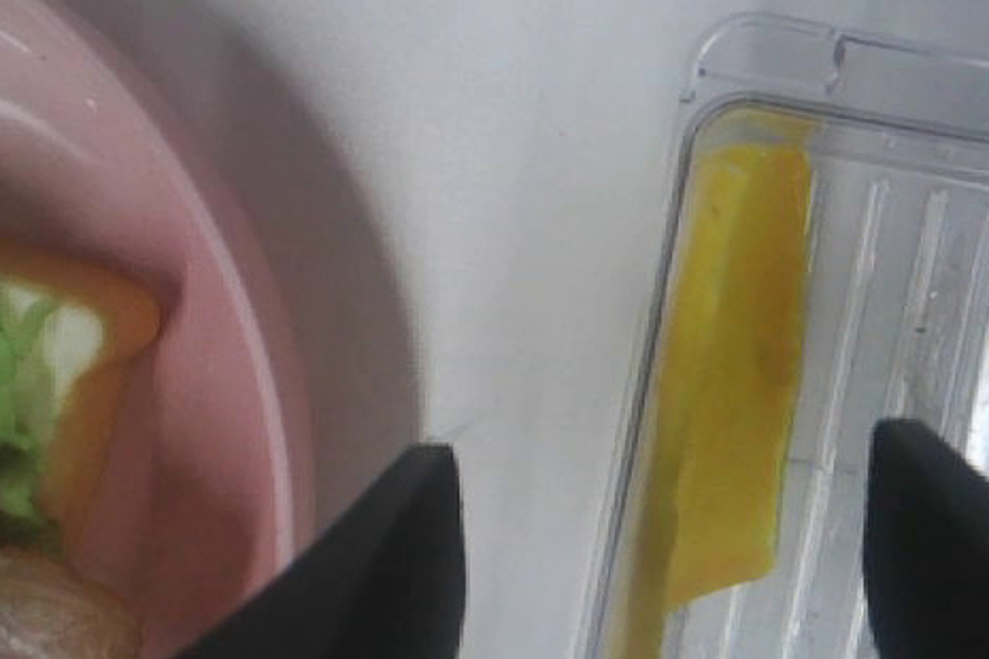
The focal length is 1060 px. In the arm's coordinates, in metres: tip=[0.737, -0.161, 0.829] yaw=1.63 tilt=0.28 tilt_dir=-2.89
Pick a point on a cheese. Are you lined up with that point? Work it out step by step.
Cheese: pixel (728, 379)
Spot straight below the gripper: (650, 457)
Offset right in the image ≈ 0.011 m
Offset up in the image ≈ 0.002 m
Image right, in the arm's axes = (cos(yaw), sin(yaw)) = (cos(1.63), sin(1.63)) = (-0.059, 0.998)
Image up, in the arm's axes = (-sin(yaw), cos(yaw)) = (-0.998, -0.059)
Move = offset right * image right + offset up * image up = 0.011 * (-0.059, 0.998) + 0.002 * (-0.998, -0.059) = (-0.003, 0.011) m
New position = tip + move = (0.737, -0.161) + (-0.003, 0.011) = (0.734, -0.150) m
Length of the move = sqrt((-0.003)^2 + 0.011^2) = 0.011 m
Lined up (within 0.02 m)? 0.011 < 0.02, so yes
